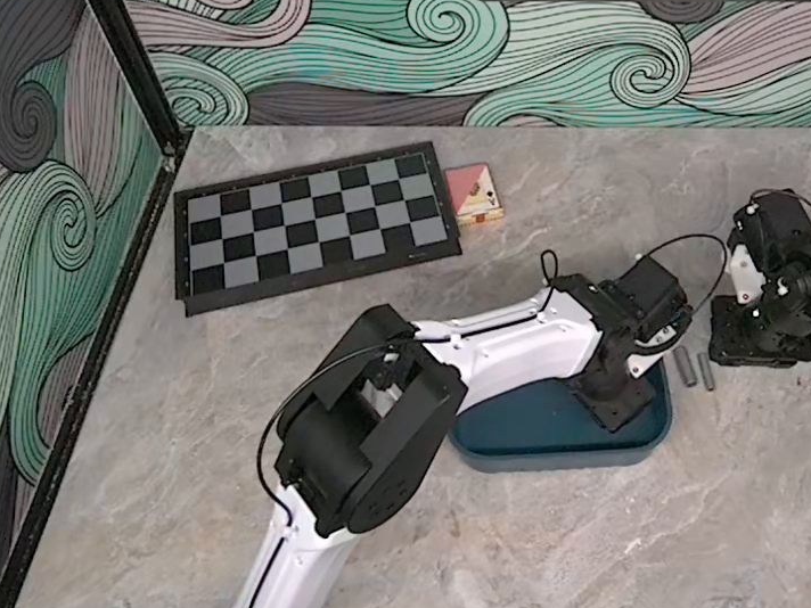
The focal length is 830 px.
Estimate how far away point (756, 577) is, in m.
0.836
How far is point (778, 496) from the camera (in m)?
0.890
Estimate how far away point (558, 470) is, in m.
0.894
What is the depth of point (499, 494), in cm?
89.0
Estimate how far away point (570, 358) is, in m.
0.675
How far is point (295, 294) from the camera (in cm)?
105.2
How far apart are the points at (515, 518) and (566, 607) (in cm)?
10.2
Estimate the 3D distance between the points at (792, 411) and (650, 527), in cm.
22.0
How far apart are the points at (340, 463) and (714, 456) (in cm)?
51.7
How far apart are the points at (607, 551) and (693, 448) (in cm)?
15.1
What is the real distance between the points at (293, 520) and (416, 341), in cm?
15.0
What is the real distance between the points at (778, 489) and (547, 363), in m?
0.393
